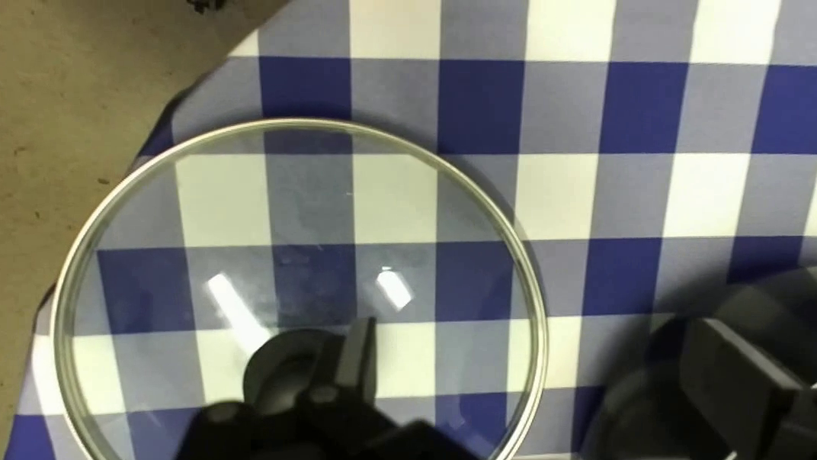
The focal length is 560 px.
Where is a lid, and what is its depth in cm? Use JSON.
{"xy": [297, 223], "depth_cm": 26.9}
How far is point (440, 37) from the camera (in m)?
0.251
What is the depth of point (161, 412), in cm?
29.2
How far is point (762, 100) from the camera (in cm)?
27.6
